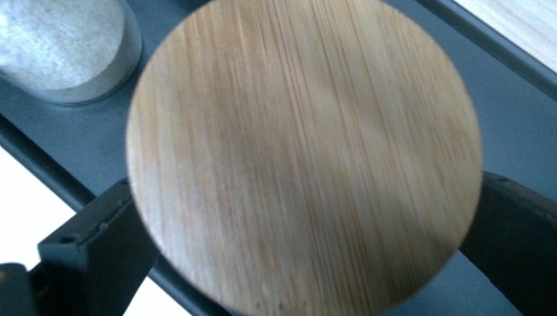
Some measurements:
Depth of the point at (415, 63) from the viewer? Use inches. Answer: 2.5 in
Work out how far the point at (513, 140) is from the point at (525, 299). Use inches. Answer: 4.7 in
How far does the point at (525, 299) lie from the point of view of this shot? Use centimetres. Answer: 6.9 cm
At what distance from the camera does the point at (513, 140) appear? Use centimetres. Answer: 16.0 cm
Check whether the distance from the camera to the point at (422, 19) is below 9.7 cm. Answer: no
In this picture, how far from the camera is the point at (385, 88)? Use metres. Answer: 0.062 m
